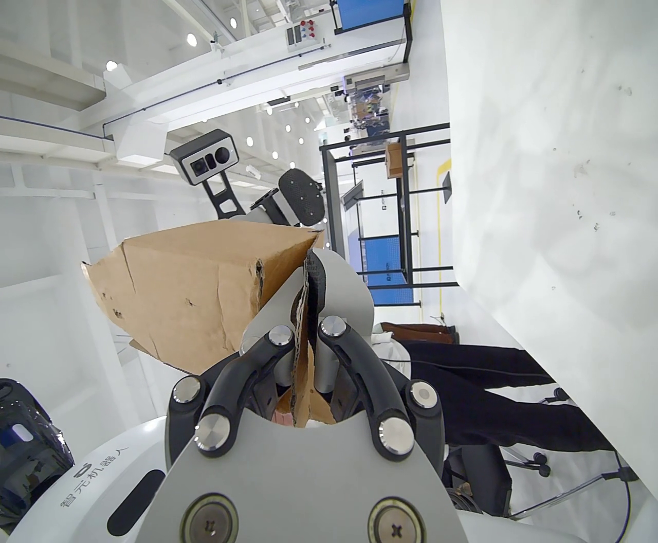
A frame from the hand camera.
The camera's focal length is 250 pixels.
What depth would a depth sensor at the camera report for the spot at 183,133? A rough figure will do.
Approx. 141 inches
I'd like to know how much farther the spot at 101,99 is than the spot at 566,212 from where the camera is. A rough figure will do.
Approx. 100 inches
Who's closer to the camera, the spot at 479,290 or the spot at 109,143?
The spot at 479,290
How far away does the spot at 529,146 sit from the point where this was shot? A rough figure will do.
Approx. 9 inches
